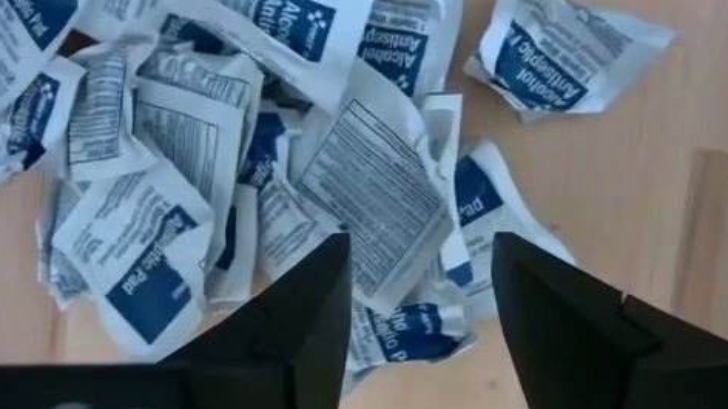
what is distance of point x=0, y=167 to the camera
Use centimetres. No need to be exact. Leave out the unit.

15

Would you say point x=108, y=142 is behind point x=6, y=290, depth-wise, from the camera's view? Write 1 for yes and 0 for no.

0

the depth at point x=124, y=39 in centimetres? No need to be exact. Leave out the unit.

13

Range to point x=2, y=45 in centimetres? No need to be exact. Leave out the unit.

15

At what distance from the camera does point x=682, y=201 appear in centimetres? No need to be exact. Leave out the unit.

13

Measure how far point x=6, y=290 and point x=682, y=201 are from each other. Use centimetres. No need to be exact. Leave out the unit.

21

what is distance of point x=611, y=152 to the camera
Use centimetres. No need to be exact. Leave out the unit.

13

